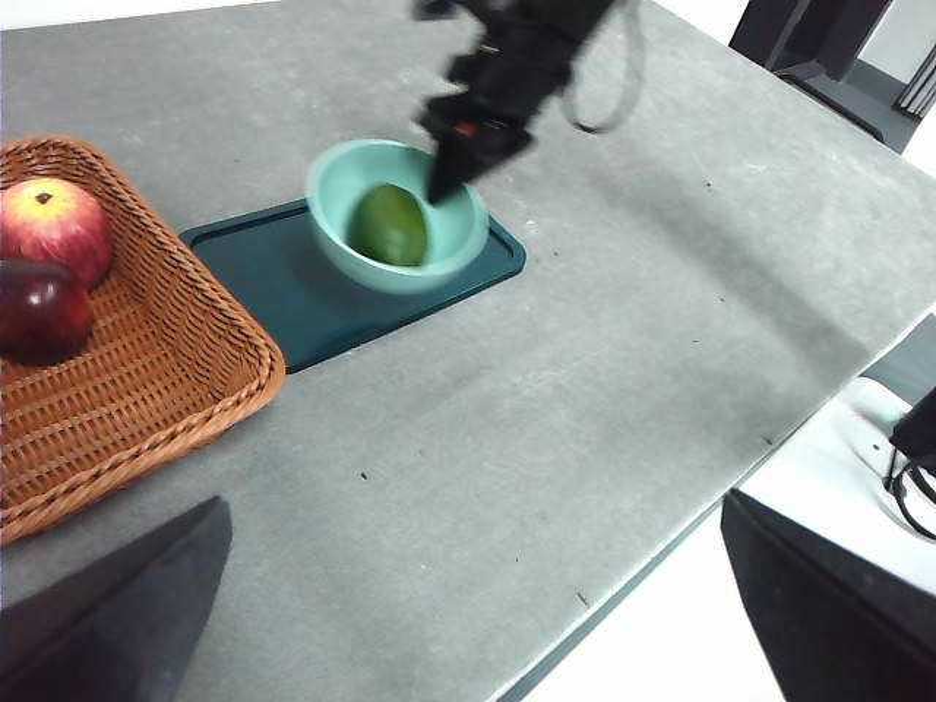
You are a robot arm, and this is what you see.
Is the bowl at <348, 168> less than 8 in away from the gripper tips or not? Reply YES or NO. NO
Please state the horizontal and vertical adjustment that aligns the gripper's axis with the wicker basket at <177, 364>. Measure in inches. 8.0 in left, 3.7 in down
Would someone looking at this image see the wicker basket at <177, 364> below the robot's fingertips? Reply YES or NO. NO
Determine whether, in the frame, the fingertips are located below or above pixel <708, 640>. above
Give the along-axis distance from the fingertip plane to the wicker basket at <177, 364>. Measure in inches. 12.3 in
